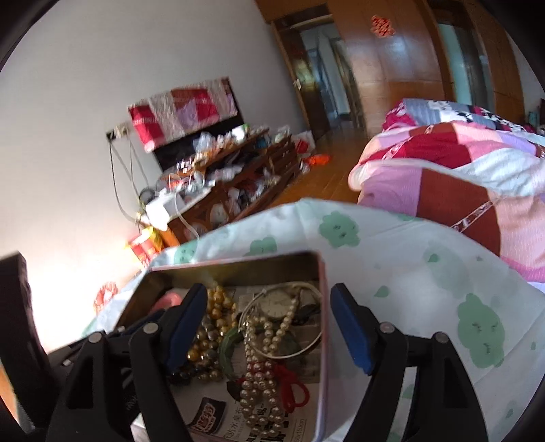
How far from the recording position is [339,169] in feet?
5.958

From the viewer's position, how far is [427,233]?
169mm

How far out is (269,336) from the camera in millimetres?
132

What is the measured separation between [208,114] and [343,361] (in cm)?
166.6

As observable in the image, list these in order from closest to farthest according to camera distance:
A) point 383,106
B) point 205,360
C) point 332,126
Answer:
point 205,360, point 383,106, point 332,126

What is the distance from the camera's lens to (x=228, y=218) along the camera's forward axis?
4.448 feet

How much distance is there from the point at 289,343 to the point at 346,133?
3519 millimetres

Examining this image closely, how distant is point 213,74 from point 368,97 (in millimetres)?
1910

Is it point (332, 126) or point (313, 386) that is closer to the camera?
point (313, 386)

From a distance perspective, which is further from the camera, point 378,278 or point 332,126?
point 332,126

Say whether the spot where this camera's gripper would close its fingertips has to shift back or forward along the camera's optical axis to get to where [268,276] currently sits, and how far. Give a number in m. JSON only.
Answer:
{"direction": "forward", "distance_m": 0.063}

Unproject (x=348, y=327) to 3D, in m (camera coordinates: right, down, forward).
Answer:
(0.037, 0.043, 0.081)

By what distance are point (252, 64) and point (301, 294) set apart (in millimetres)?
2520

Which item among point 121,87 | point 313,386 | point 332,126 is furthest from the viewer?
point 332,126

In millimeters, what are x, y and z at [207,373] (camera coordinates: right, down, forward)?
(-48, 115, 136)

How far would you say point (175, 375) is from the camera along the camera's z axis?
0.135 m

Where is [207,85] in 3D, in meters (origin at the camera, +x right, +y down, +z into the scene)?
(-0.461, -1.155, 1.295)

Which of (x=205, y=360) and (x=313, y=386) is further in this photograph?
(x=205, y=360)

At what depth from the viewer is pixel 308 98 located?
261.9 cm

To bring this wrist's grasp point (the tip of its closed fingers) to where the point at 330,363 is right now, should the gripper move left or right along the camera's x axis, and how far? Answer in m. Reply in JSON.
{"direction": "right", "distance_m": 0.045}

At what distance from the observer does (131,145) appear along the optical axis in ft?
3.623

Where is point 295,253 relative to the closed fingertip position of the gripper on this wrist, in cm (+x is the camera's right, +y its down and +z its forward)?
(2.3, -1.9, 3.9)

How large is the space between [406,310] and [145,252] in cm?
129.1

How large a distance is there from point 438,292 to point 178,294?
0.874 ft

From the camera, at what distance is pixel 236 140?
1.327 meters

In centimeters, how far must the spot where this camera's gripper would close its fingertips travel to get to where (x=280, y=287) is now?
4.8

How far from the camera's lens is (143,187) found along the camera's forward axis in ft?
4.066
